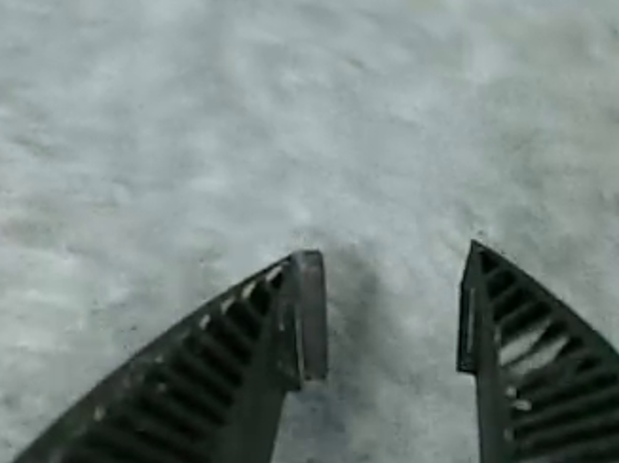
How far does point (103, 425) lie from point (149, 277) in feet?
0.14

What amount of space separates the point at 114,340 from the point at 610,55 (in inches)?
3.55

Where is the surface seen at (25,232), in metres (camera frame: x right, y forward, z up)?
(-0.042, 0.131, 0.000)

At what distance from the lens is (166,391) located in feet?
0.33

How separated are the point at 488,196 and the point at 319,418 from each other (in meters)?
0.05

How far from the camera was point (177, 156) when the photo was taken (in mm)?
130

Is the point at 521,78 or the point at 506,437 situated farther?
the point at 521,78

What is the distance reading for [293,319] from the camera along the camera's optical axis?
119mm

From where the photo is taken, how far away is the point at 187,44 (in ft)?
0.41

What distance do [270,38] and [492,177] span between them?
0.04 metres

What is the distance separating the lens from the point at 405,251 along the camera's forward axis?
0.14 metres

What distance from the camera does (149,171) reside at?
0.13 metres

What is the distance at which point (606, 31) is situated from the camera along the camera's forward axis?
0.13 metres

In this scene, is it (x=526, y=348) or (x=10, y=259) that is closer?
(x=526, y=348)

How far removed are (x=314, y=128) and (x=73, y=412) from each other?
0.06 m

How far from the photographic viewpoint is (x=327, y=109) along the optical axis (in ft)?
0.43

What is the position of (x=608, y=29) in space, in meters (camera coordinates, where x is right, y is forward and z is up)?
(0.047, 0.132, 0.032)

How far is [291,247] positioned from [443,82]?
35 millimetres

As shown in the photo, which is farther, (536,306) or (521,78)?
(521,78)

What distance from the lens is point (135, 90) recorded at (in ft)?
0.41

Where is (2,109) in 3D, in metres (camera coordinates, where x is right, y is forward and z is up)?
(-0.044, 0.125, 0.018)
